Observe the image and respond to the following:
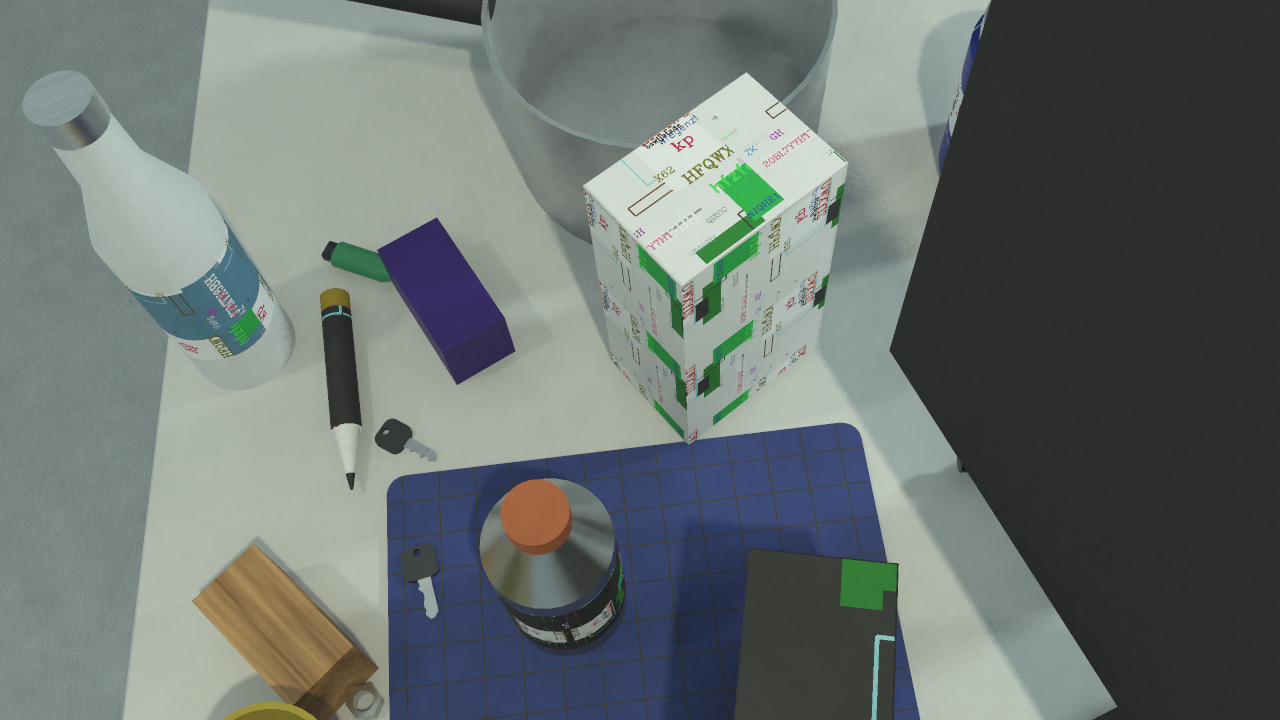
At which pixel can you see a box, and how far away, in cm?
[716, 252], 51.6 cm

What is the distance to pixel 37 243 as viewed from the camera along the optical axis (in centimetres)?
166.8

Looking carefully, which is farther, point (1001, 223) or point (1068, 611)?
point (1068, 611)

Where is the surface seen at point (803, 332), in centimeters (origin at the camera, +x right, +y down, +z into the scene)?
(9.1, -1.5, 66.1)

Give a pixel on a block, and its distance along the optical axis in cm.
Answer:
[284, 635], 58.4 cm

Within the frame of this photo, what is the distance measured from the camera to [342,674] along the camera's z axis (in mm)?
592

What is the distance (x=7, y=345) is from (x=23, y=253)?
145 mm

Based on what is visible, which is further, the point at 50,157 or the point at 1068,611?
the point at 50,157

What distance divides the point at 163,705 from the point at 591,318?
0.314 meters

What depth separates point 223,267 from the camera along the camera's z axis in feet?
2.017

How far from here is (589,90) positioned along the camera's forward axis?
784 millimetres

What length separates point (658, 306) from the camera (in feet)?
1.821

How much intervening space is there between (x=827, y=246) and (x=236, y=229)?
1.265 feet

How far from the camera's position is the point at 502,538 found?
1.743 feet

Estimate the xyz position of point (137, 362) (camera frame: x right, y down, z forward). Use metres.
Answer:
(-0.663, 0.003, 1.574)

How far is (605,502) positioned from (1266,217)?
434mm

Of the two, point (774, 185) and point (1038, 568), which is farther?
point (774, 185)

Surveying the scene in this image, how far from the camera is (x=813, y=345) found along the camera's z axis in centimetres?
68.9

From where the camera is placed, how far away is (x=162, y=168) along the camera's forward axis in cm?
57.0
